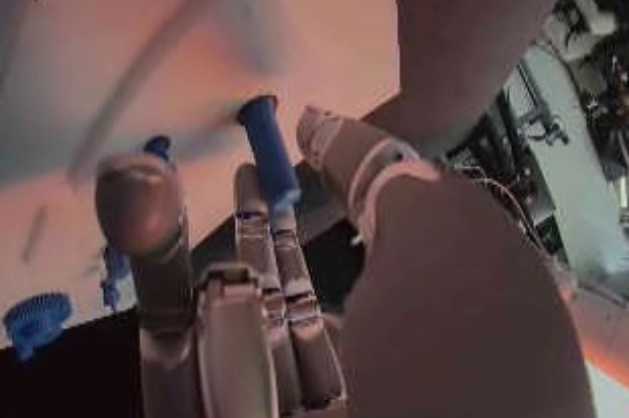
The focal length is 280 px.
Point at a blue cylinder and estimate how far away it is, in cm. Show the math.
Pixel: (276, 177)
Opposite edges: (254, 100), (284, 207)
Span in the image = √((284 − 254)² + (207 − 100)²) = 111 px
True span ≈ 4.5 cm
Distance from the camera = focal length × true span ÷ span in the image = 280 × 4.5 ÷ 111 = 11.4 cm
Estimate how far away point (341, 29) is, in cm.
11.5
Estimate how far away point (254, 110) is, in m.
0.118
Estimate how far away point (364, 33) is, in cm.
12.6
